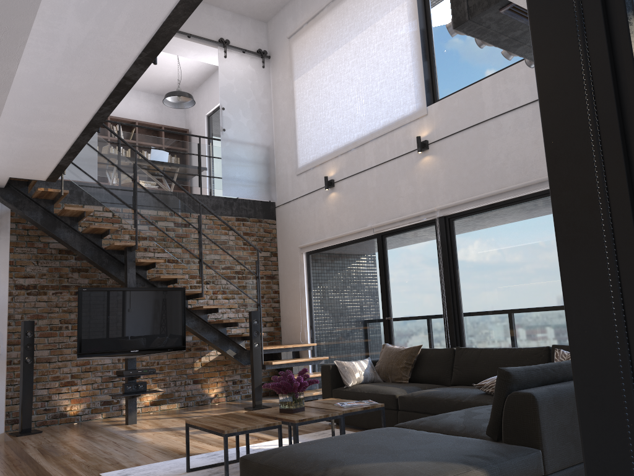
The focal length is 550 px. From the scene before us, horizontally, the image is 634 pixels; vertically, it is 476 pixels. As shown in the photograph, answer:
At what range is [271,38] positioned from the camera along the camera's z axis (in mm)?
8984

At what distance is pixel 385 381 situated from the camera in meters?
5.46

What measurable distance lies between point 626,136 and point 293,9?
838 centimetres

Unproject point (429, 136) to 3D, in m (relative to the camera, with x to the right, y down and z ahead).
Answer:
(1.25, -1.22, 6.06)

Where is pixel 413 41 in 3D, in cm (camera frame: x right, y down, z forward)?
(111, -235, 631)

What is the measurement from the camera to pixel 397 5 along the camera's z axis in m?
6.55

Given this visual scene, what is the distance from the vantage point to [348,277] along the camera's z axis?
284 inches

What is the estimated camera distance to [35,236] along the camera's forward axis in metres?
6.59

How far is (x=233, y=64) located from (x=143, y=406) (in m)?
5.19

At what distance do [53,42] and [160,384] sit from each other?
197 inches

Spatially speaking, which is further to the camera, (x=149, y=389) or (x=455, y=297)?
(x=149, y=389)

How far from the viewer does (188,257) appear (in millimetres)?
6651

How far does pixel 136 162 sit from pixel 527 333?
462 cm

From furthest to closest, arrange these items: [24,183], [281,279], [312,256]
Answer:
[281,279] → [312,256] → [24,183]

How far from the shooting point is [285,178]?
8.47 metres

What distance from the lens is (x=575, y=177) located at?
3.13 ft

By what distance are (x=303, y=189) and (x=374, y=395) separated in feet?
13.0

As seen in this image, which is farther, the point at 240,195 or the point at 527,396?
the point at 240,195

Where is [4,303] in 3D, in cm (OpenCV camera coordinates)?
(-358, 65, 629)

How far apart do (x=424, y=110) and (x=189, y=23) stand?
4.21 meters

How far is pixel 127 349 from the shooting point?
6.08 metres

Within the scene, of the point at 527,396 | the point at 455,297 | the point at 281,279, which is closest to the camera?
the point at 527,396
